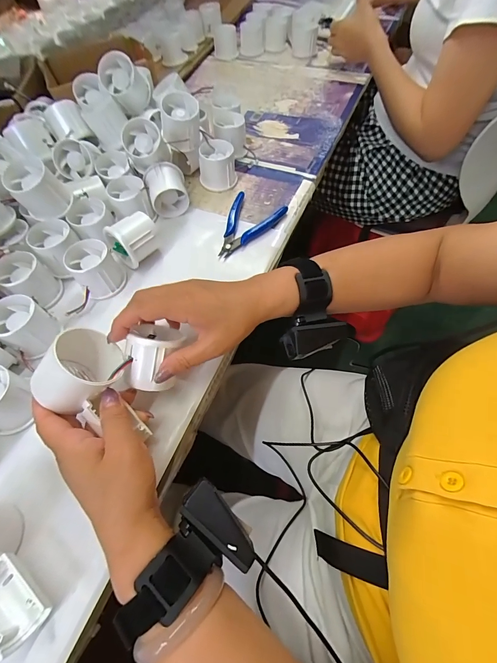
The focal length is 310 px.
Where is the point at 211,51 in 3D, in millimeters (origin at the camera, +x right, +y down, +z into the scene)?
(-92, -691, 766)

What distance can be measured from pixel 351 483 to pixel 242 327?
8.20 inches

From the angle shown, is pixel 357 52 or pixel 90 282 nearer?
pixel 90 282

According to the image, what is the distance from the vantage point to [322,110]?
60.3 centimetres

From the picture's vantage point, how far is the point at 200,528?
23.9cm

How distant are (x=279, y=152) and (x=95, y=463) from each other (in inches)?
20.85

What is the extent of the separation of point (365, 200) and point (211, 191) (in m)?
0.406

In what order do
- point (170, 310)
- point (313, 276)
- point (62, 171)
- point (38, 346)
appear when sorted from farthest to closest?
point (62, 171), point (38, 346), point (313, 276), point (170, 310)

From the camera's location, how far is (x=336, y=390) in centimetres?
47.8

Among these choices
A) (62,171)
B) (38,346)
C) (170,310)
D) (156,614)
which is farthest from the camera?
(62,171)

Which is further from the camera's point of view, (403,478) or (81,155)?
(81,155)

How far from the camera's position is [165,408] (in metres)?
0.315

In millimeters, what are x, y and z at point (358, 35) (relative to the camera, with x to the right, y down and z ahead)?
(215, -578, 607)

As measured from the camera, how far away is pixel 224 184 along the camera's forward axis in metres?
0.480

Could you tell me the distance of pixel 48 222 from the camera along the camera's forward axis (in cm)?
39.4

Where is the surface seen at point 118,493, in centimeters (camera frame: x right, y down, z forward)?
(-9.2, 11.5, 22.0)

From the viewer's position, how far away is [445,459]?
0.650 ft

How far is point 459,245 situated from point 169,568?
0.353 m

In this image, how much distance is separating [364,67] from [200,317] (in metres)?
0.732

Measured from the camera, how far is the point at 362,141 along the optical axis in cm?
69.9

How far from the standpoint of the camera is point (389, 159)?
681 millimetres

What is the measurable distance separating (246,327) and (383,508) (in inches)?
8.67

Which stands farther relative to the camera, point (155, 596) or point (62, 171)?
point (62, 171)
